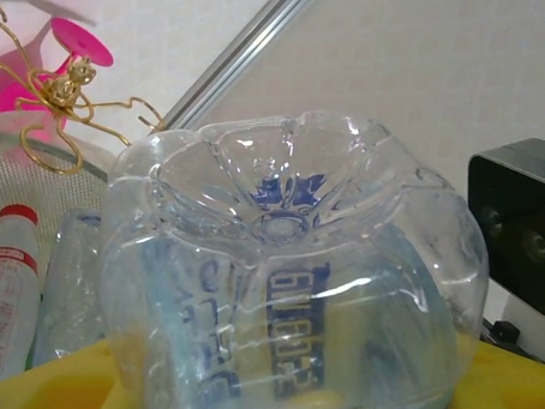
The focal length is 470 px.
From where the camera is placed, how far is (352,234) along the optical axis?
71 millimetres

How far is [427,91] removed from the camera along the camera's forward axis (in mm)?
685

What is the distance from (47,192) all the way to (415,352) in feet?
1.439

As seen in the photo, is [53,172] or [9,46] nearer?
[53,172]

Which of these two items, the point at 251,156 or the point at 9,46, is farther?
the point at 9,46

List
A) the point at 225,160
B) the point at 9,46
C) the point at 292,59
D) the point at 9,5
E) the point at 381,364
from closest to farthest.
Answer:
the point at 381,364
the point at 225,160
the point at 9,5
the point at 9,46
the point at 292,59

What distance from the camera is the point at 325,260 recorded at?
66 millimetres

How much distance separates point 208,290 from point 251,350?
0.010 metres

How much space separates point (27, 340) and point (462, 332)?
1.079ft

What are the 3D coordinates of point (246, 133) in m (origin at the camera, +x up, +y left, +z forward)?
(0.014, 0.005, 0.095)

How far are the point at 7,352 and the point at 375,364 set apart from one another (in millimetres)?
311

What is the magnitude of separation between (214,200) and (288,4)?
75.7 centimetres

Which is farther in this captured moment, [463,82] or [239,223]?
[463,82]

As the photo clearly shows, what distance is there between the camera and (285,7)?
0.765 metres

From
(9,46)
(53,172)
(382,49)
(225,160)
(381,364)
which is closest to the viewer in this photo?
(381,364)

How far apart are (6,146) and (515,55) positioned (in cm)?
61.9

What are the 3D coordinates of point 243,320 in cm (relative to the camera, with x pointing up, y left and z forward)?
(-1.5, 0.4, 6.1)

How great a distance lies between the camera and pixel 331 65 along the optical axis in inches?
29.82

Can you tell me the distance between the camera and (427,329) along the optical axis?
0.209 feet

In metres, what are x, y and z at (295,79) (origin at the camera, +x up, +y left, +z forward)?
(0.209, -0.040, 0.788)

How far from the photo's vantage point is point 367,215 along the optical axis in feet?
0.248

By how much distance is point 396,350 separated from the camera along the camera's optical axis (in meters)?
0.062

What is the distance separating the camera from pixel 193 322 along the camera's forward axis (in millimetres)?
62
